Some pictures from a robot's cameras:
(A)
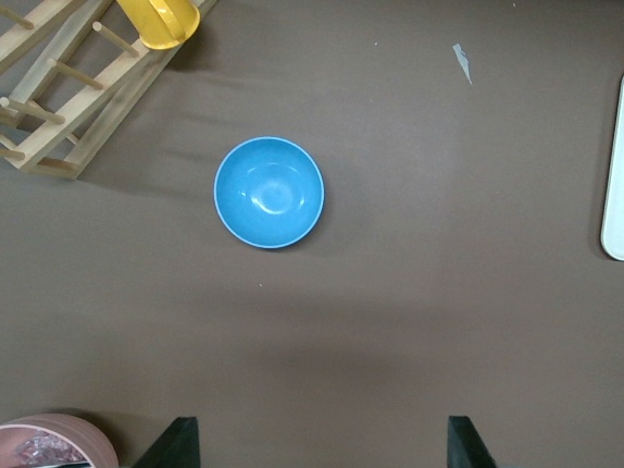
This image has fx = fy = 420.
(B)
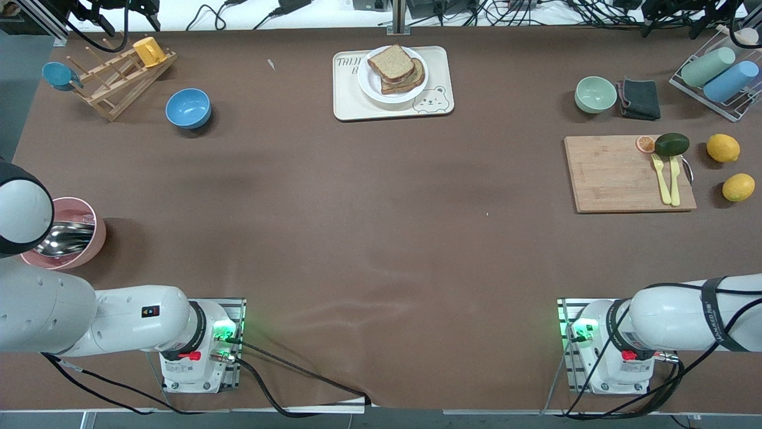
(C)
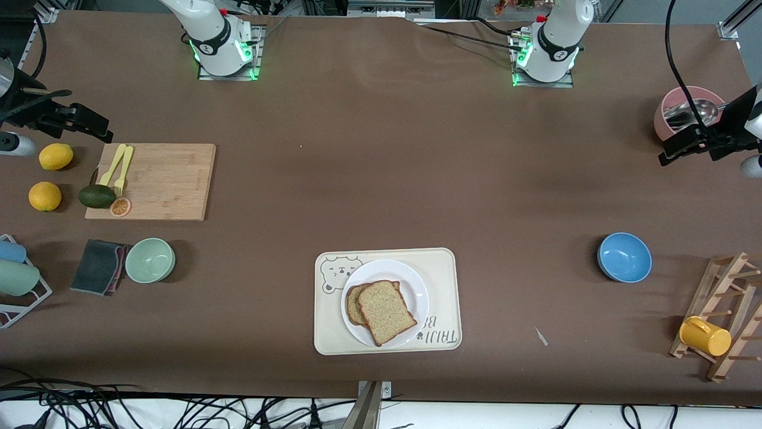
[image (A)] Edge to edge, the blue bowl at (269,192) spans 5.4 in.
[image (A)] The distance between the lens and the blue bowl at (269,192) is 21.6 in.
